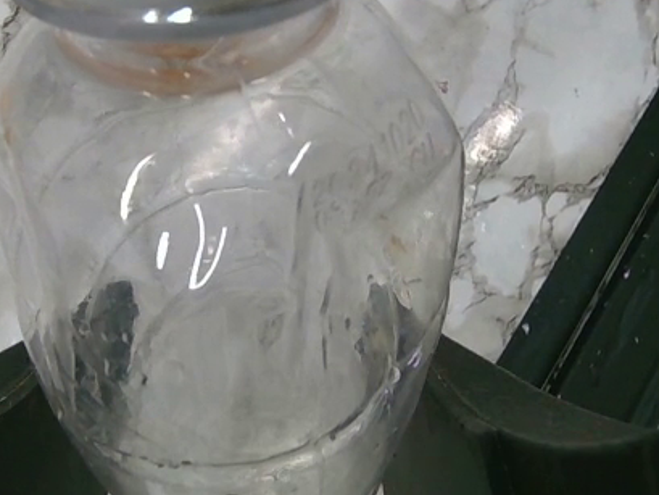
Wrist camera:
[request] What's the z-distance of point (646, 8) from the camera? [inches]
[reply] 15.7 inches or so.
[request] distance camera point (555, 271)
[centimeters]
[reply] Around 36.7 centimeters.
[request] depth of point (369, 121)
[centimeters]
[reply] Maybe 37.3 centimeters.
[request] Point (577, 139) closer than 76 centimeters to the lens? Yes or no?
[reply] yes
